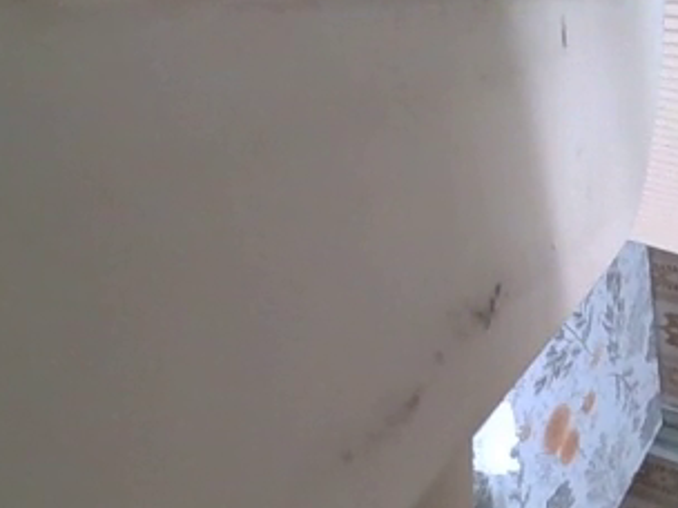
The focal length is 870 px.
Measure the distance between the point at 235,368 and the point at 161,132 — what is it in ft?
0.043

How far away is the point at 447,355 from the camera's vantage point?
6.4 cm

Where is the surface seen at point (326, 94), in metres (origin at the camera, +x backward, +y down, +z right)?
(-0.053, -0.009, -0.001)

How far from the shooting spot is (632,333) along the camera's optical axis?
2.336ft

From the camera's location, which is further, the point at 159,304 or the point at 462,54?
the point at 462,54

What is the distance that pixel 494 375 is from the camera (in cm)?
7.1

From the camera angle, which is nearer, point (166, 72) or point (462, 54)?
point (166, 72)

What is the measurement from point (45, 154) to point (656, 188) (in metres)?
0.384

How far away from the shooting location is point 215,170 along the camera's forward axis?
46 millimetres

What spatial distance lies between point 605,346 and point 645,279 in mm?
75

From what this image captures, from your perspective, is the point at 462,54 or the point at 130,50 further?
the point at 462,54

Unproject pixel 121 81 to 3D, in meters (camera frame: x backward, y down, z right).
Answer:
(-0.042, -0.008, -0.010)

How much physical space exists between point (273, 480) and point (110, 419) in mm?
12

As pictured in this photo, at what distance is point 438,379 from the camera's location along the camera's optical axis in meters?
0.063

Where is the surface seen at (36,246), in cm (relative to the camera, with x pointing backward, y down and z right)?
(-4.0, 0.0, -1.4)

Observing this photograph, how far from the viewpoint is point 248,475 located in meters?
0.049

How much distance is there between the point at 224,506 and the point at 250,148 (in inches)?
0.78

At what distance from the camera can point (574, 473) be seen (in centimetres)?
68.1

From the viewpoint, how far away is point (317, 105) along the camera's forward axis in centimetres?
5.2

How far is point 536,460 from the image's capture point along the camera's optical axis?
0.611 metres
